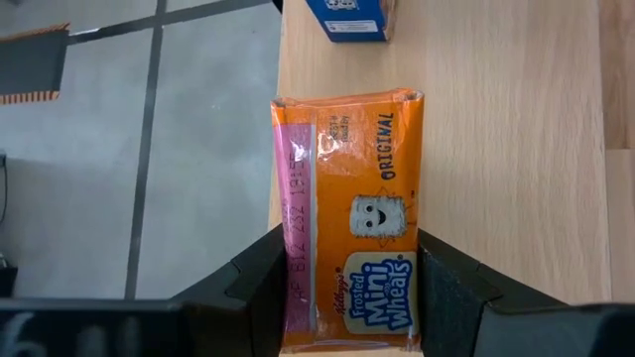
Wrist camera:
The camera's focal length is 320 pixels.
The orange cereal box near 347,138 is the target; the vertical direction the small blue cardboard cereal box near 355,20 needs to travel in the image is down.
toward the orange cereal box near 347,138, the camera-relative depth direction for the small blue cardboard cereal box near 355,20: closer
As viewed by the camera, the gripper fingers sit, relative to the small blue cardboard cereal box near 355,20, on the left.
